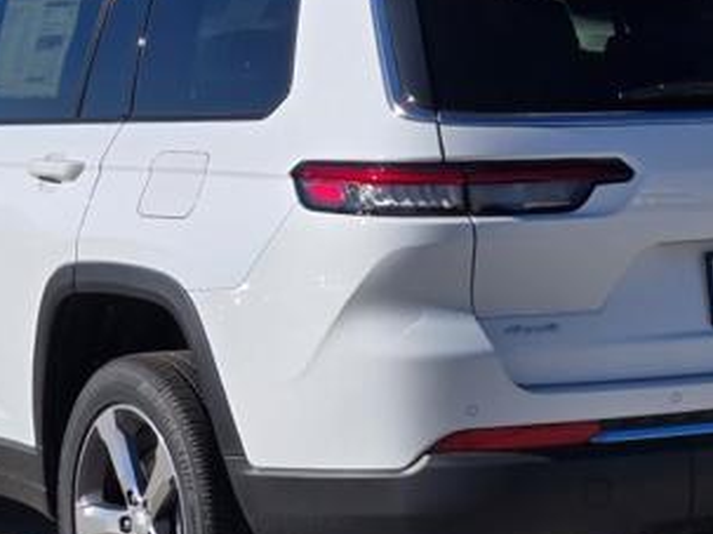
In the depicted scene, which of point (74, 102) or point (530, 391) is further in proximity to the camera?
point (74, 102)

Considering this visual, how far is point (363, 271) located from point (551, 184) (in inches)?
17.9

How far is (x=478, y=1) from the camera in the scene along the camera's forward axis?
5.57 metres

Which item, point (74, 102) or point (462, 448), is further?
point (74, 102)

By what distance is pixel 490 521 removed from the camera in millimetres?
5365

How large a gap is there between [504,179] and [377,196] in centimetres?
28

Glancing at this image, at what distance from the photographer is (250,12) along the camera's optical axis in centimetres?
591

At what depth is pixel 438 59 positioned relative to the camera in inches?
214

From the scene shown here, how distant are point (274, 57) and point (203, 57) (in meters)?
0.30

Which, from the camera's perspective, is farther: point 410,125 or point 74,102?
point 74,102

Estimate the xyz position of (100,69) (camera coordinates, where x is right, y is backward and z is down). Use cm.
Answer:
(-66, -631, -51)

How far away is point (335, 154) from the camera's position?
5.39 m

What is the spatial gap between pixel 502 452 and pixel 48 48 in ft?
6.35

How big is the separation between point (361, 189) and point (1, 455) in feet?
5.69

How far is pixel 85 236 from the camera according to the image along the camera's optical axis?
6.06 metres

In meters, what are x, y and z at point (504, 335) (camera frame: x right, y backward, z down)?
(0.32, -5.32, 0.15)

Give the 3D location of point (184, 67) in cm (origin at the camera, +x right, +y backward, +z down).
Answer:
(-42, -604, -49)

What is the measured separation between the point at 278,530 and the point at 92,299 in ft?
3.10

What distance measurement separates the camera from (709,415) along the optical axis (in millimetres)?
5555

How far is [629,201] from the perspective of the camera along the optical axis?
5.39 meters

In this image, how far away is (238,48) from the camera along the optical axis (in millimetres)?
5880
